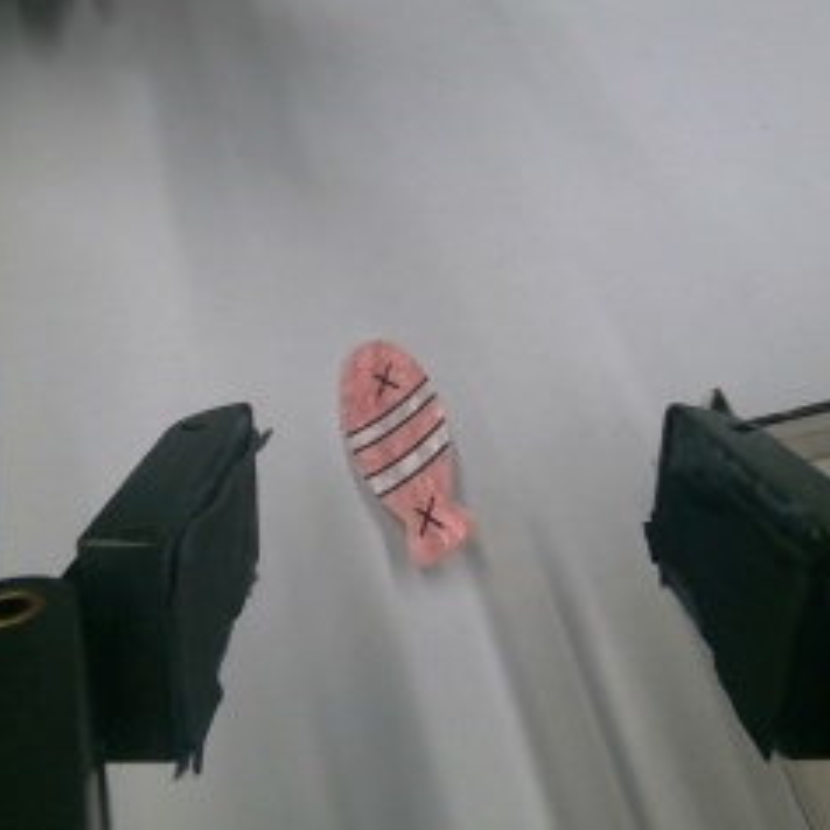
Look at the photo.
the fish z-depth (centimeters) ... 16.8
